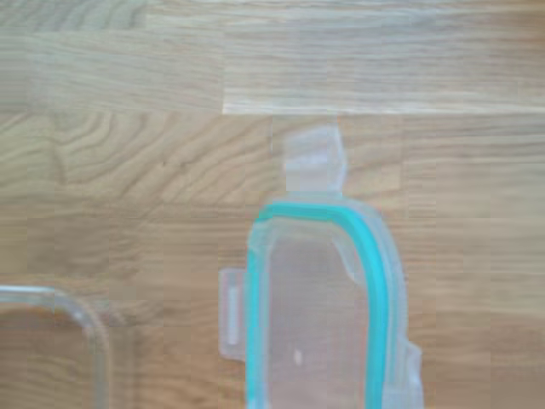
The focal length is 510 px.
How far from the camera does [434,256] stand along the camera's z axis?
260 millimetres

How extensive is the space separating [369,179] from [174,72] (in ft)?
0.420

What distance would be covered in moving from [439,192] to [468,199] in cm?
1.4

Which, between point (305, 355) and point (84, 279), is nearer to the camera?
point (305, 355)

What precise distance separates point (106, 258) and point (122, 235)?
0.017m

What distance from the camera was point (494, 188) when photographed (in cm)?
25.4

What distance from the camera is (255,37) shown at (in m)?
0.285

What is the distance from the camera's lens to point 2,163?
1.069 feet

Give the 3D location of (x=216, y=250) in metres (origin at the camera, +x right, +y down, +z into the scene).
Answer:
(-0.036, 0.024, 0.290)

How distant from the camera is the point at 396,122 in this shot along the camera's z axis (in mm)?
265

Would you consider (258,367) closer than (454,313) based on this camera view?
No

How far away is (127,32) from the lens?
0.305 m

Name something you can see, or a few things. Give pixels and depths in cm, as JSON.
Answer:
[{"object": "container", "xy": [51, 349], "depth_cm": 31.5}, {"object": "lid", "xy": [319, 316], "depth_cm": 27.3}]

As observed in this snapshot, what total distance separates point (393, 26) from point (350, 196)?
0.296ft

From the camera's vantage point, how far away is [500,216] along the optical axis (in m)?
0.253

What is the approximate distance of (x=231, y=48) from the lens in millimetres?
288

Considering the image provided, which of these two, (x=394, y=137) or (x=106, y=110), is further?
(x=106, y=110)

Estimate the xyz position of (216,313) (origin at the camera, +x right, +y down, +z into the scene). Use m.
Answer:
(-0.036, 0.060, 0.289)
